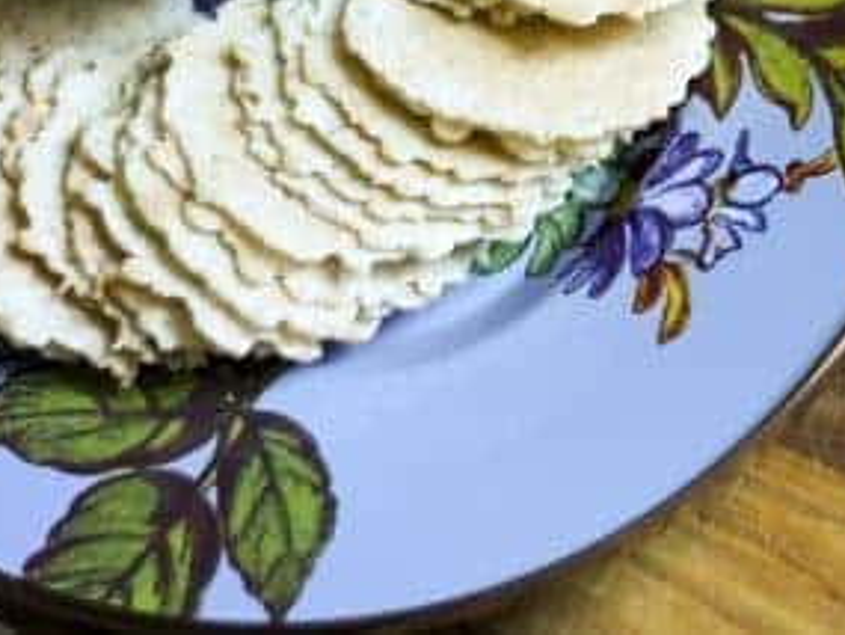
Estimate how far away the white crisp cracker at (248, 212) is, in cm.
49.6
